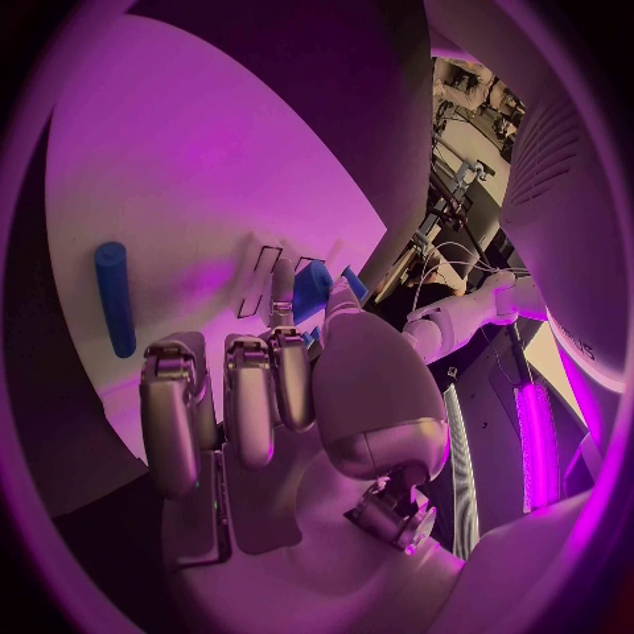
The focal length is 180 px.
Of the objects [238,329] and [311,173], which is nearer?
[311,173]

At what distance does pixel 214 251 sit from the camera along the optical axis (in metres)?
0.096

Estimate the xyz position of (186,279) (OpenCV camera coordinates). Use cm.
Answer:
(-7.5, -1.8, 9.1)

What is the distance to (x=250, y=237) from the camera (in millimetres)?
110

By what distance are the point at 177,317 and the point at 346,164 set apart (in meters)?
0.161

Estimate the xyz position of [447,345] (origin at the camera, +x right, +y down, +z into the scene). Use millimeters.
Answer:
(315, 55, 348)

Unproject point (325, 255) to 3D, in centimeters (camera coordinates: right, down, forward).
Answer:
(1.5, -5.5, 19.9)

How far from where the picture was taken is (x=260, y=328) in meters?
0.190

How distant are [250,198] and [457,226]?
902 mm

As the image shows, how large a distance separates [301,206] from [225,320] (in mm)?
97

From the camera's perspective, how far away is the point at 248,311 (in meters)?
0.138

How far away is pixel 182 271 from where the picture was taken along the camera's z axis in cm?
8.6

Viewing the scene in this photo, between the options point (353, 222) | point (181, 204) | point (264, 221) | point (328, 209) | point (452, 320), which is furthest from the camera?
point (452, 320)

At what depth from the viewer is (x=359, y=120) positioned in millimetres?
105

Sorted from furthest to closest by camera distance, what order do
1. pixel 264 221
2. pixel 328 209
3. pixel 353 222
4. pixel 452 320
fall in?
1. pixel 452 320
2. pixel 353 222
3. pixel 328 209
4. pixel 264 221

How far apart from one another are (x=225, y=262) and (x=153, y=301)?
49mm

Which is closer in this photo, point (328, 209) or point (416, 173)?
point (328, 209)

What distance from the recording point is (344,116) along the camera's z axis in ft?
0.311

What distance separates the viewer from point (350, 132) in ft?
0.356

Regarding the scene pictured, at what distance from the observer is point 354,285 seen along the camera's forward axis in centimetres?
24.5

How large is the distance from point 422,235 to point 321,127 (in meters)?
1.404

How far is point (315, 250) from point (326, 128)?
9.5 cm

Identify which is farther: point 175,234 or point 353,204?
point 353,204
